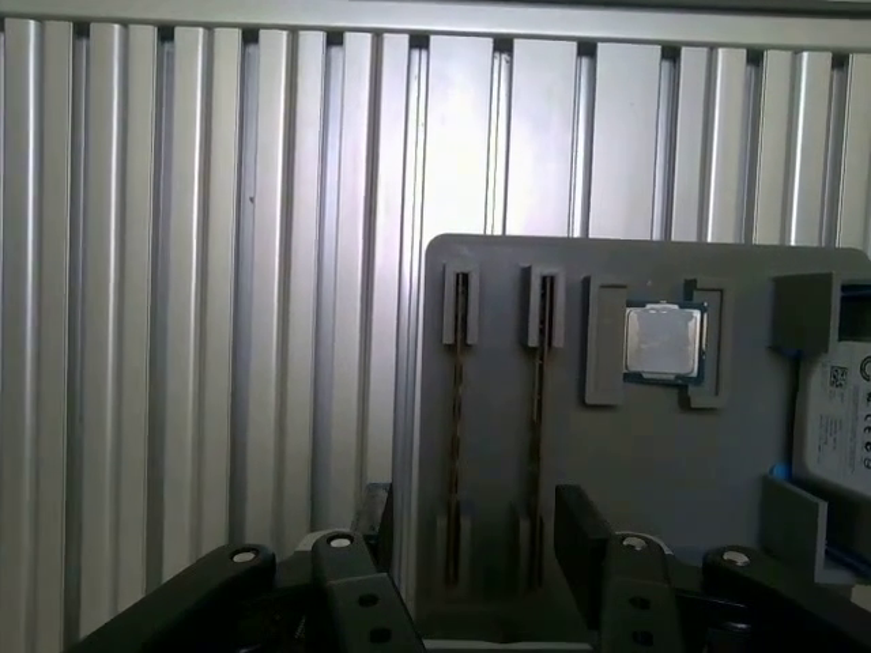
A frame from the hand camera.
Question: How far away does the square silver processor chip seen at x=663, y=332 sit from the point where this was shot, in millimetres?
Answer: About 237 mm.

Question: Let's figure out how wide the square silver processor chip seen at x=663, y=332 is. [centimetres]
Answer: About 3.3 cm.

